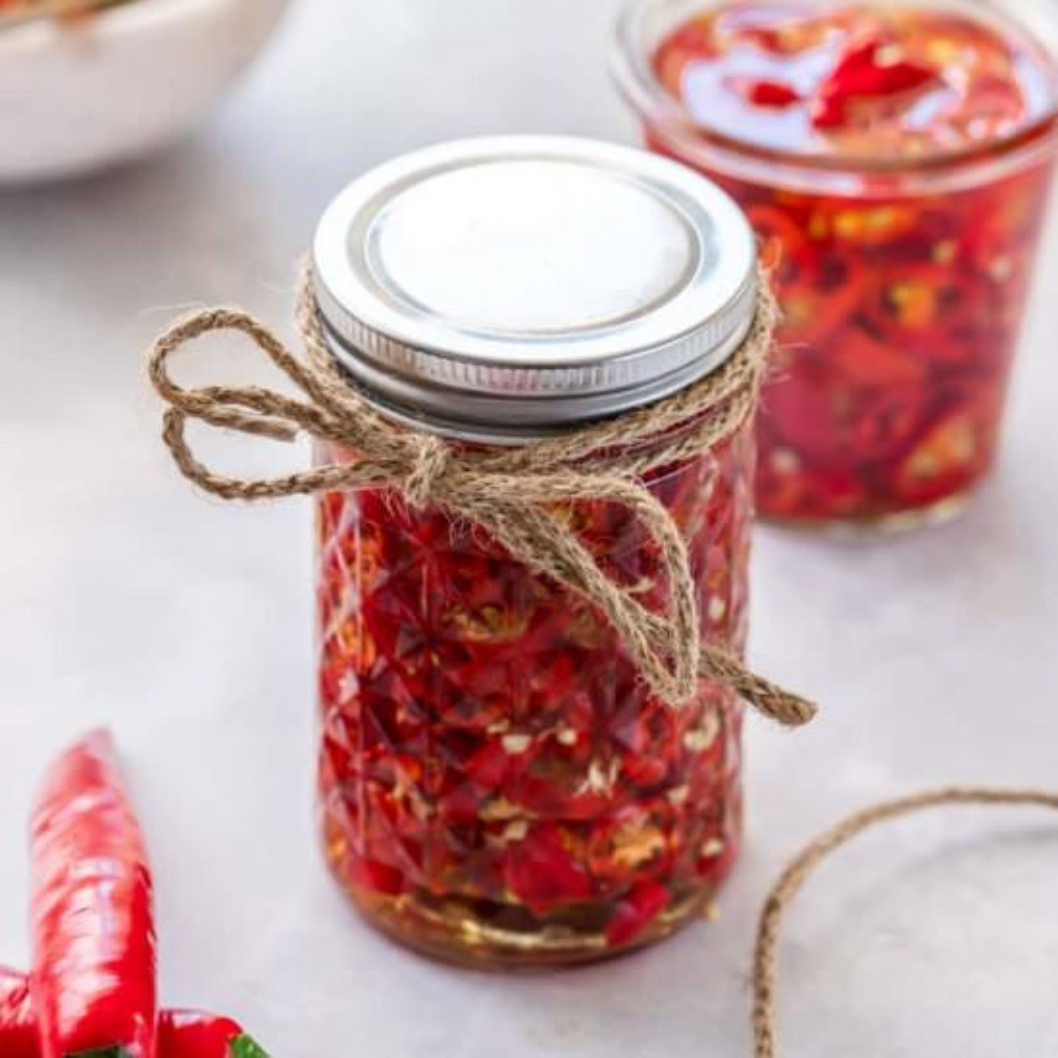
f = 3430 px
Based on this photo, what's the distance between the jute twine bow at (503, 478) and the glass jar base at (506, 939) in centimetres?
10.4

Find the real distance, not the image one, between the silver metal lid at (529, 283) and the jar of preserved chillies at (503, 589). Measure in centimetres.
4.9

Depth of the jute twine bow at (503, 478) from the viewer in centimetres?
52.5

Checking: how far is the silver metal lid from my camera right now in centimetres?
54.3

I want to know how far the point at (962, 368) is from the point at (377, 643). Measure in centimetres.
16.6

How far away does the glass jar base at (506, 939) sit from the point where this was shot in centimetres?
59.3

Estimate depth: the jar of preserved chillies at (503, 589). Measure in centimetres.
55.1

